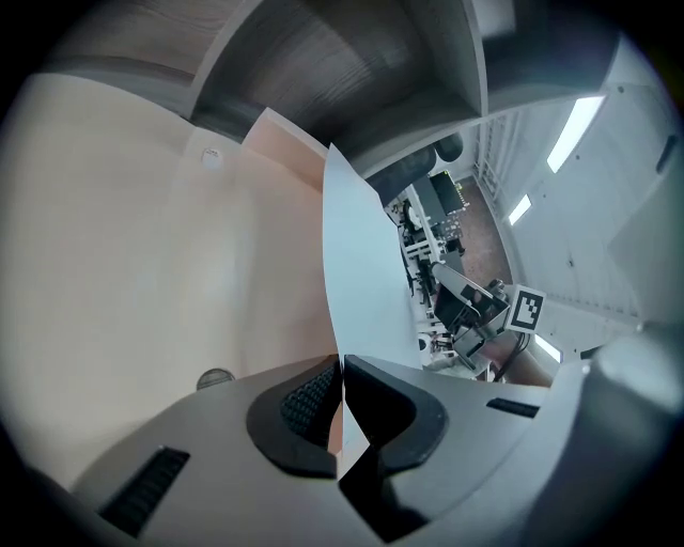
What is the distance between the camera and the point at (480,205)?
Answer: 10.5 ft.
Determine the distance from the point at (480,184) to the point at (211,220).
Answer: 17.7 ft.
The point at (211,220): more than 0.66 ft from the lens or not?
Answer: No.
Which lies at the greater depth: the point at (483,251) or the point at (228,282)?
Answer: The point at (483,251).
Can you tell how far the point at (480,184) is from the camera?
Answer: 10.1 ft.
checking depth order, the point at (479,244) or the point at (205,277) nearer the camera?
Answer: The point at (205,277).
